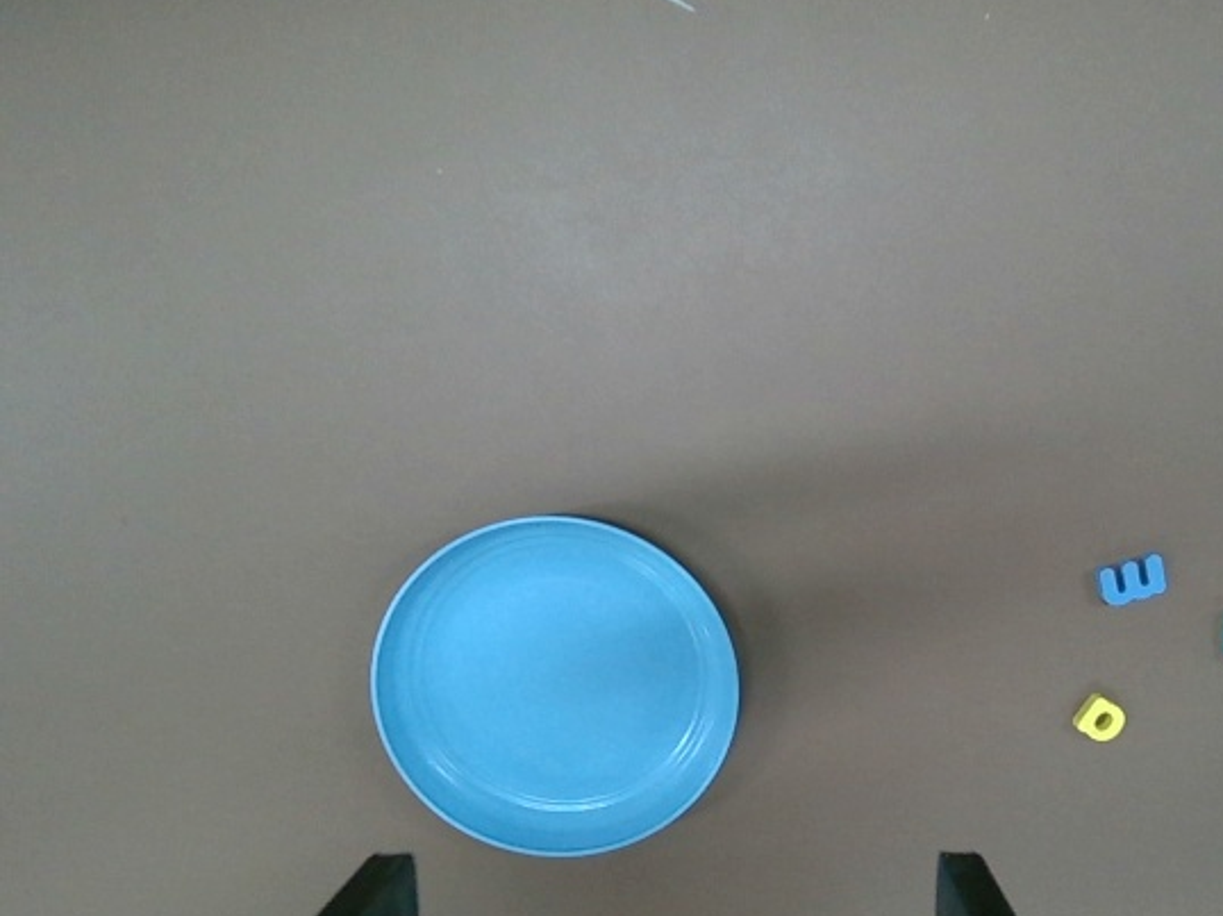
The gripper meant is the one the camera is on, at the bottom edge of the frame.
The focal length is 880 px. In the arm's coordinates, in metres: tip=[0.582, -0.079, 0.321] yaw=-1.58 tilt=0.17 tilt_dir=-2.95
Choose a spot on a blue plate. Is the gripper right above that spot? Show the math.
Blue plate: pixel (558, 667)
Going straight down, the gripper lands at: (693, 503)
Offset right in the image ≈ -0.079 m
Offset up in the image ≈ -0.090 m
Image right, in the arm's axes = (cos(yaw), sin(yaw)) = (cos(-1.58), sin(-1.58)) = (-0.009, -1.000)
Image up, in the arm's axes = (-sin(yaw), cos(yaw)) = (1.000, -0.009)
Move = offset right * image right + offset up * image up = -0.079 * (-0.009, -1.000) + (-0.090) * (1.000, -0.009) = (-0.089, 0.080) m
New position = tip + move = (0.582, -0.079) + (-0.089, 0.080) = (0.493, 0.001) m
Length of the move = sqrt((-0.089)^2 + 0.080^2) = 0.120 m
Lined up (within 0.02 m)? 0.120 >= 0.02, so no
